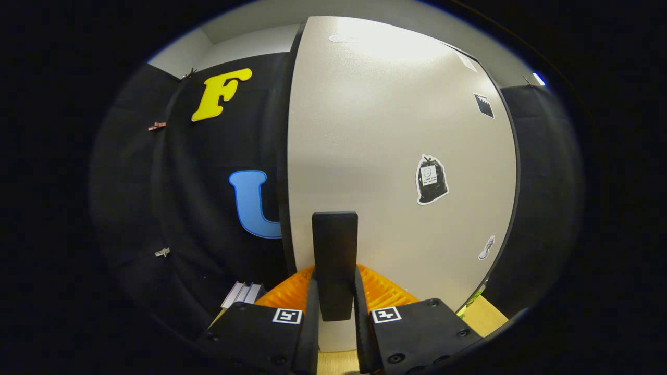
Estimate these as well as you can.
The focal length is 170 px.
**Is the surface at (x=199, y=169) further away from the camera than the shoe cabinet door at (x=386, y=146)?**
Yes.

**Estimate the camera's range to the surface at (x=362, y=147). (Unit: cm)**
Roughly 14.6 centimetres.

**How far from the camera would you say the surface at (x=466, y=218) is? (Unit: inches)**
Roughly 6.8 inches.

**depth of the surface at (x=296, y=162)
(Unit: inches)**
Roughly 5.5 inches.

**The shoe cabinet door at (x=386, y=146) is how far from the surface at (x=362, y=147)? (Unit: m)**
Roughly 0.023 metres.

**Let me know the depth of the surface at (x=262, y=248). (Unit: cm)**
Roughly 63.9 centimetres.

